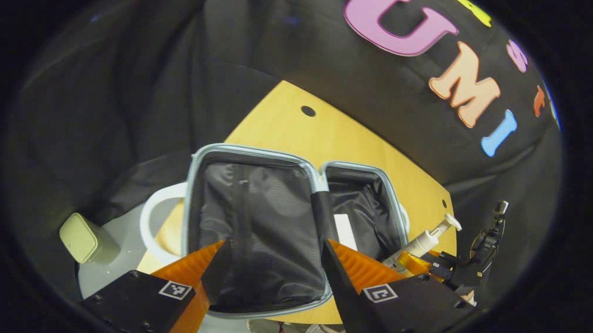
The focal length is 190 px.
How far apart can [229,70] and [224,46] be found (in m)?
0.12

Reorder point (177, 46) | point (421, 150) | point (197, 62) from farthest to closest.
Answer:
1. point (421, 150)
2. point (197, 62)
3. point (177, 46)

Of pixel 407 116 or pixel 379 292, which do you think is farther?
pixel 407 116

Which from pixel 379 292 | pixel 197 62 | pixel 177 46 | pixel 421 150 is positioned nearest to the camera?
pixel 379 292

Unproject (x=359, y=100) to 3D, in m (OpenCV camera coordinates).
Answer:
(0.239, -0.278, 0.643)

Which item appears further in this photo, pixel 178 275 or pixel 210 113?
pixel 210 113

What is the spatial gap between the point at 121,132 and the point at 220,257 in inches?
27.11

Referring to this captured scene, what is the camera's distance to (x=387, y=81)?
54.8 cm

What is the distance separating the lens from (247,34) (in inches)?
19.46

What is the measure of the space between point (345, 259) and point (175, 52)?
0.77 meters

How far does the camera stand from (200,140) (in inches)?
37.20

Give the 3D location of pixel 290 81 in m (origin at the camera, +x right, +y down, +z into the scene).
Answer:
(-0.018, -0.370, 0.656)

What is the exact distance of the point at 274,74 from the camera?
25.08 inches

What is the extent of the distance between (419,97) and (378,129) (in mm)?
238

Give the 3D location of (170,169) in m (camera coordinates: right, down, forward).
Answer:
(-0.678, 0.015, 0.853)

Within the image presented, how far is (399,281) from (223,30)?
787mm

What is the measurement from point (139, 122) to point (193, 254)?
708 mm

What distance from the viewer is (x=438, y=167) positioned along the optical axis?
29.54 inches

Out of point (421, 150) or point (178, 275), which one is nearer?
point (178, 275)

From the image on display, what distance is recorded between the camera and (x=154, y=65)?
40.2 centimetres

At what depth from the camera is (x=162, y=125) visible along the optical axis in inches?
25.24

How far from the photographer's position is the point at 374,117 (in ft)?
2.23

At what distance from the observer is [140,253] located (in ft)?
1.90
